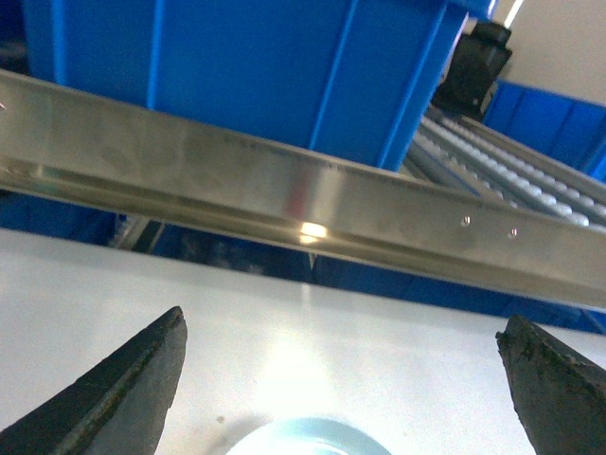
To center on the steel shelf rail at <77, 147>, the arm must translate left.
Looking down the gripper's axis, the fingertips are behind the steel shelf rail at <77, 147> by 220 millimetres.
